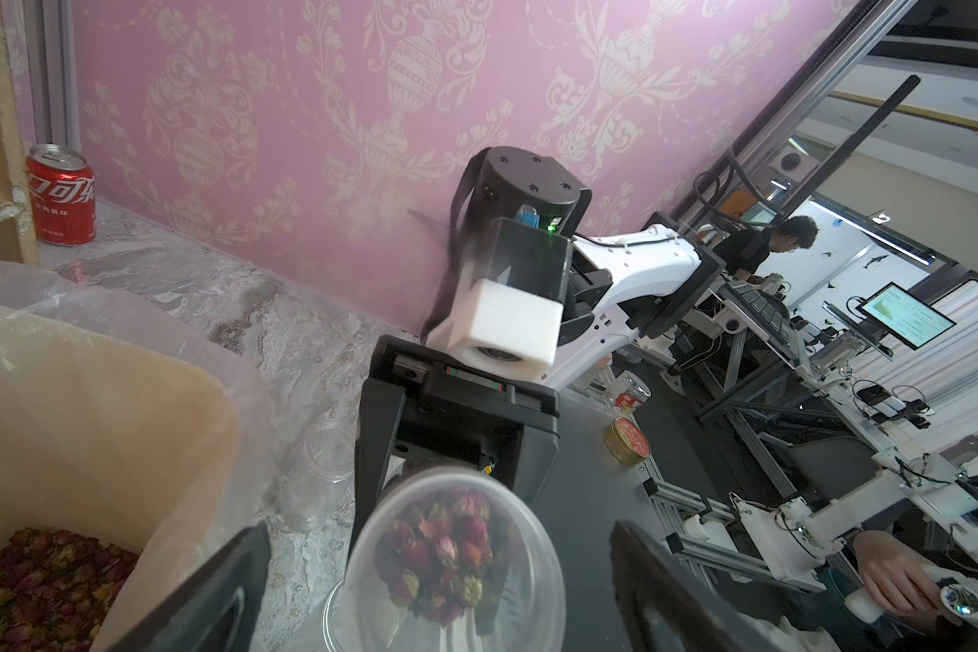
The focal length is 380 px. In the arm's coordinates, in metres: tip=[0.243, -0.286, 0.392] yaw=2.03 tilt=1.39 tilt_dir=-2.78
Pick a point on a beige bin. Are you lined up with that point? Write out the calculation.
Beige bin: pixel (55, 433)
Going straight down, the gripper lands at: (426, 554)
Error right in the picture ≈ -0.162 m
Error up in the picture ≈ 0.095 m
Picture right, in the arm's axes = (cos(yaw), sin(yaw)) = (cos(2.03), sin(2.03)) = (-0.443, 0.896)
Picture up, in the arm's axes = (-sin(yaw), cos(yaw)) = (-0.896, -0.443)
Move = error right · picture right + error up · picture up = -0.162 · (-0.443, 0.896) + 0.095 · (-0.896, -0.443) = (-0.013, -0.187) m
New position = tip + move = (0.243, -0.286) + (-0.013, -0.187) = (0.230, -0.473) m
Length of the move = √((-0.013)² + (-0.187)²) = 0.187 m
Lined up (within 0.02 m)? 0.187 ≥ 0.02, so no
